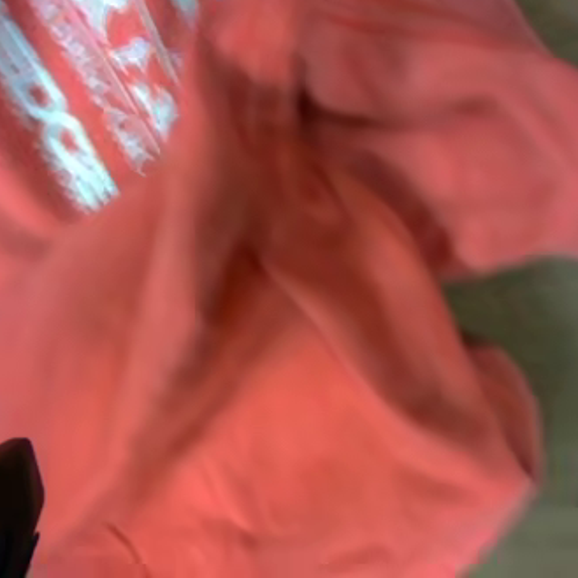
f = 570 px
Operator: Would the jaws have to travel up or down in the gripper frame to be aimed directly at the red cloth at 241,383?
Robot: down
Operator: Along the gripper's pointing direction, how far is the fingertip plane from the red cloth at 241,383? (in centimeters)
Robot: about 7.4 cm
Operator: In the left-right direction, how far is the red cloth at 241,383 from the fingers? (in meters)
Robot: 0.026 m left
